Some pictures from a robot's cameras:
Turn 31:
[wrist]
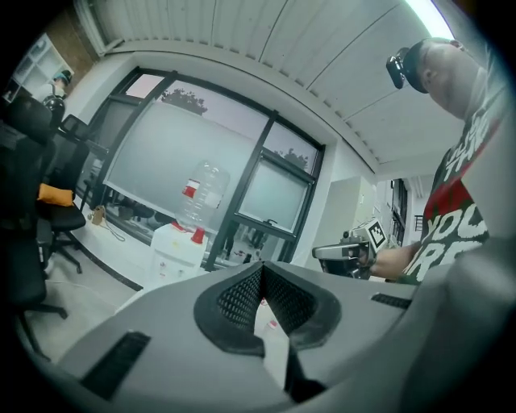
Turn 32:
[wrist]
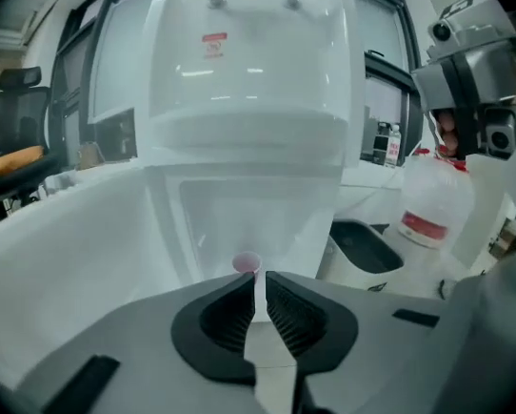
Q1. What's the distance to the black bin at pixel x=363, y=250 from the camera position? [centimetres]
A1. Roughly 40.5 cm

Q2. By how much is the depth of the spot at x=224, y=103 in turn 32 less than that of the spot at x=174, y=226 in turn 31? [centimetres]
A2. 48.2 cm

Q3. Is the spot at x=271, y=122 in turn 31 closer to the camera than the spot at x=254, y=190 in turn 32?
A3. No

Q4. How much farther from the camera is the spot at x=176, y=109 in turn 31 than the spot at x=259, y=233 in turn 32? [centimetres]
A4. 87.1 cm

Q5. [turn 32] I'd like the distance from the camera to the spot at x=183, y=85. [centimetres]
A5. Roughly 13.9 cm

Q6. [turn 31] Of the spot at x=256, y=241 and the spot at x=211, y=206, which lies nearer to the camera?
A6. The spot at x=211, y=206

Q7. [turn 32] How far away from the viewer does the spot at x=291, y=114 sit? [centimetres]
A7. Roughly 15.7 cm

